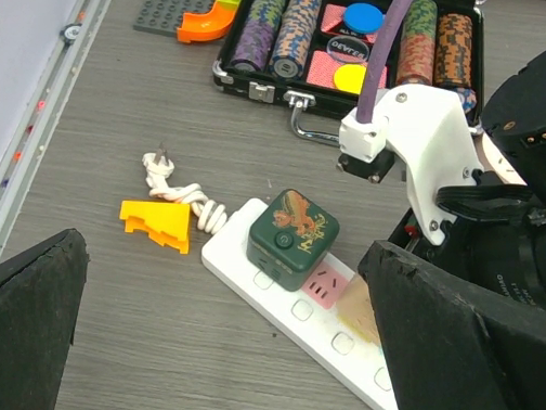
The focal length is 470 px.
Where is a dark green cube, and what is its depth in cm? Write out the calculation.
Location: (296, 231)
Endpoints: (264, 271), (315, 205)
Apparent size = √((315 − 264)² + (271 − 205)²) = 83 px
Real size ≈ 6.9 cm
Distance = focal length × real size ÷ apparent size = 470 × 6.9 ÷ 83 = 39.1 cm
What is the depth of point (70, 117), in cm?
52.7
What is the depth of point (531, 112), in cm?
16.2
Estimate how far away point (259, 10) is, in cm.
55.9
